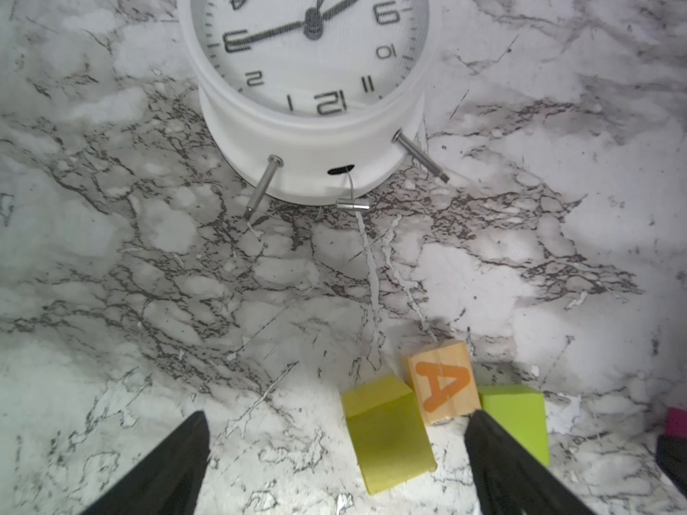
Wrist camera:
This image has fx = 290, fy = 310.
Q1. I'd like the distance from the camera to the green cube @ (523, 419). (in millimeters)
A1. 135 millimetres.

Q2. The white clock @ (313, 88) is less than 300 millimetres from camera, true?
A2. Yes.

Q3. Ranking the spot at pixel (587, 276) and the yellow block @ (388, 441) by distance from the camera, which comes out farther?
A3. The spot at pixel (587, 276).

